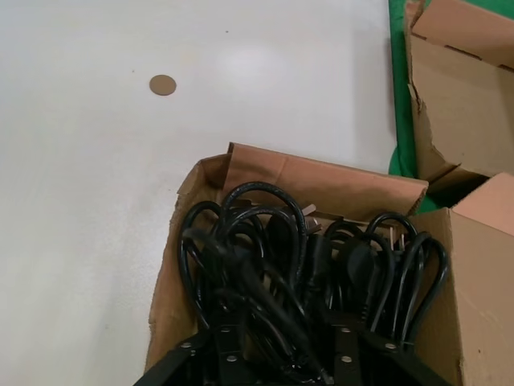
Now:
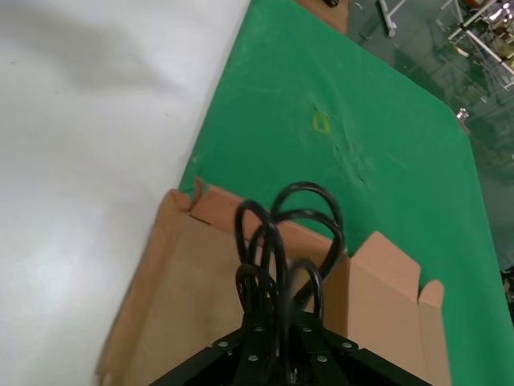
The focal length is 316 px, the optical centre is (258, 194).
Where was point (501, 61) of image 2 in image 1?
out of view
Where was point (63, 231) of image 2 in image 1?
[333, 47]
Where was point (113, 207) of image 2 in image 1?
[355, 33]
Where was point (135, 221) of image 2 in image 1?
[372, 41]
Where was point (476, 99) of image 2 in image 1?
out of view
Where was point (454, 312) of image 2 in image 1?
out of view
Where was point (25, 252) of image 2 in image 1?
[319, 60]
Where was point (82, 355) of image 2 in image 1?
[377, 116]
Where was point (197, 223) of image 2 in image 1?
[416, 39]
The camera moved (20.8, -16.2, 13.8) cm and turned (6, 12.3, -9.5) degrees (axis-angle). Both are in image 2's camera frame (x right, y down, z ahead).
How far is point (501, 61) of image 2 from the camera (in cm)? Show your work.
In image 1: out of view, so can't triangulate
Depth ≈ 361.6 cm
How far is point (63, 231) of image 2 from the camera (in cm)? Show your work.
In image 1: (333, 47)
Lens distortion: small
Without the rotation = (333, 47) rotated by (-6, -12.3, 9.5) degrees = (281, 97)
Shift in x = 281 - 63 = 218 px
Pixels from centre = 281 - 258 = 23 px
Depth = (focal length * move right - pixels from centre * move ahead) / shift = (316 * 20.8 - 23 * 13.8) / 218 = (6572.8 - 317.4) / 218 = 6255.4 / 218 = 28.7 cm
